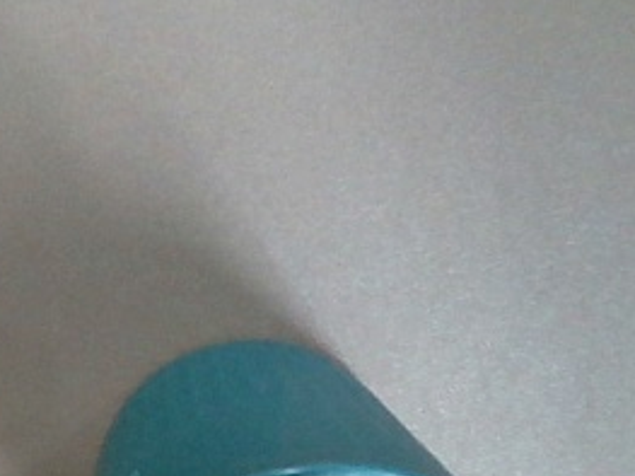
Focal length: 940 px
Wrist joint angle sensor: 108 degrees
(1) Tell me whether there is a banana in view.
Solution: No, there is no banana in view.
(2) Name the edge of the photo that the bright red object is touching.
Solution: The object is teal, not red; it touches the bottom edge.
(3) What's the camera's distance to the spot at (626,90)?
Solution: 238 millimetres.
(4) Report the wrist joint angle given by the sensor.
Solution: 108 degrees
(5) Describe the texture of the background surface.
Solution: Plain with a fine, grainy speckle
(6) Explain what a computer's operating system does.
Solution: An operating system manages the computer's hardware and lets other programs run on it.
